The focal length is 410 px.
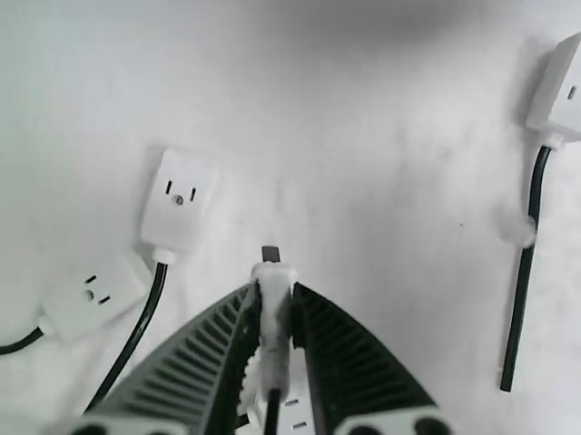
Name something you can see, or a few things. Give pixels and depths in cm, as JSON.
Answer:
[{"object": "outlet socket", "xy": [179, 200], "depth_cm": 19.2}, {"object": "desk", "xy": [381, 163], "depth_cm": 20.8}, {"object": "two-prong plug", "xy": [270, 275], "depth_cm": 13.0}]

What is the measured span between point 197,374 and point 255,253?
0.122 m

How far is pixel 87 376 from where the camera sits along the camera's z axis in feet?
0.700

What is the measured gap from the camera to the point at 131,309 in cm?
20.8

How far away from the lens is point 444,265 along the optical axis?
8.35 inches

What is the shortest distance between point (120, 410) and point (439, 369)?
18.3cm

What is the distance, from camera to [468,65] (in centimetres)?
20.4

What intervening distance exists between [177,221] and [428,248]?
12.6cm

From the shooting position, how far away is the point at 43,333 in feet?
0.675

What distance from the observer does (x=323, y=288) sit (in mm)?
211

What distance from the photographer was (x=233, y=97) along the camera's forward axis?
20.7cm

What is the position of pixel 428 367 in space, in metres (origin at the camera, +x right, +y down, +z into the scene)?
(0.076, 0.081, 0.216)

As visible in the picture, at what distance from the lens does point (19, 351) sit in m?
0.212

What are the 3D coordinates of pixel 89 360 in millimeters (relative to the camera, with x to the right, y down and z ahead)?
(-99, 76, 213)

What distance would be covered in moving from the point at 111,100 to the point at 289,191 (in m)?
0.100
